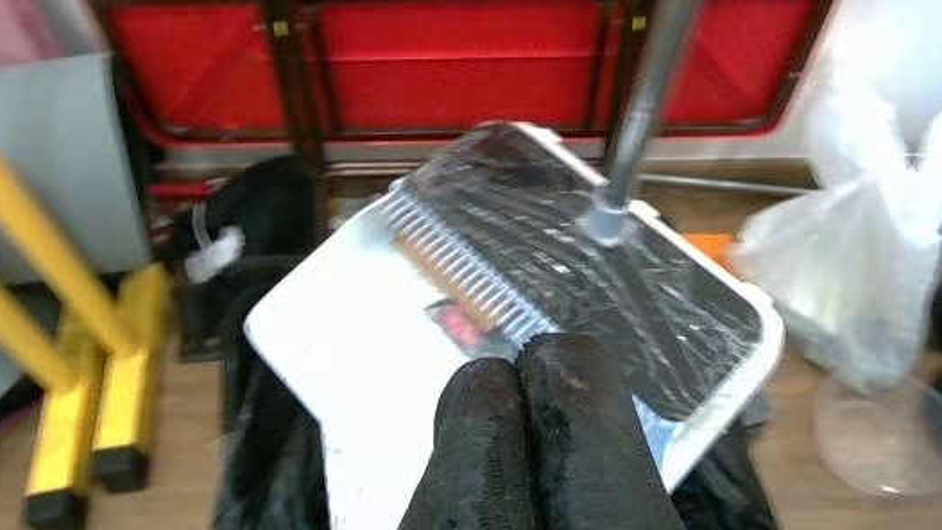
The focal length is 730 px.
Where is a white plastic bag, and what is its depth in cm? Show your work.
Location: (846, 256)
Edges: (808, 355), (893, 106)
Apparent span = sqrt((893 - 808)^2 + (355 - 106)^2) = 263 px
Actual span ≈ 34.5 cm
Distance from the camera = focal length * actual span / apparent span = 730 * 34.5 / 263 = 95.8 cm
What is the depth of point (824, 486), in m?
0.921
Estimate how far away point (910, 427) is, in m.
0.955
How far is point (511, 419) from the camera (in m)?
0.076
